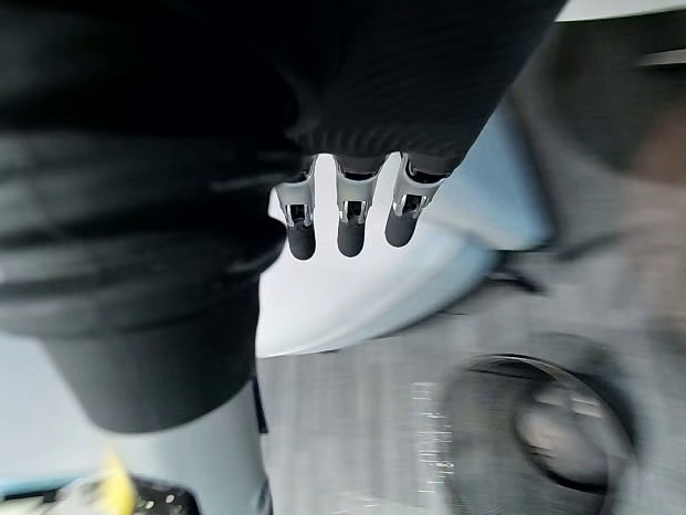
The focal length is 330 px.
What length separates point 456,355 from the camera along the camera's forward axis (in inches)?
28.28

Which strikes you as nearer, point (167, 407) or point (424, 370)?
point (167, 407)

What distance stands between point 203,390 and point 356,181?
9.2 cm

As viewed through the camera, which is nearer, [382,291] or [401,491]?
[382,291]

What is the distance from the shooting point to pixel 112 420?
0.064 m

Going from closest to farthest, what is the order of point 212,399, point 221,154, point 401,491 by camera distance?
point 221,154, point 212,399, point 401,491

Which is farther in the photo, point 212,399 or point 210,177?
point 212,399

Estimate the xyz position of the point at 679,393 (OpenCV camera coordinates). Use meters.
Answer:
(0.449, 0.182, 0.437)

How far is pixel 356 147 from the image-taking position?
74 millimetres

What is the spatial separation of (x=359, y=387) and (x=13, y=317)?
960 mm

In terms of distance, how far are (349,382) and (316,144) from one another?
3.236 ft

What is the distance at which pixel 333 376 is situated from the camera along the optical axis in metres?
1.040

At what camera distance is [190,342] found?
0.205ft

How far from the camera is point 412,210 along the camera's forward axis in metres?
0.154

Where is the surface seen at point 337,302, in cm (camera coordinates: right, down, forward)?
(-0.9, 6.7, 49.1)

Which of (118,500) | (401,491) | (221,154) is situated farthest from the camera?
(401,491)

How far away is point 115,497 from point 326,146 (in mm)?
135

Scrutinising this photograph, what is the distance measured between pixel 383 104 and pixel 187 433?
0.256ft

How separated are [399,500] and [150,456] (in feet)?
2.873

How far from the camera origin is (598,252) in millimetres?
557

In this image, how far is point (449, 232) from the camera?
1.197 feet

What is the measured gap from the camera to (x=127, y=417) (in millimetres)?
63

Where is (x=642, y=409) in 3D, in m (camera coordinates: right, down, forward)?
(0.423, 0.215, 0.466)
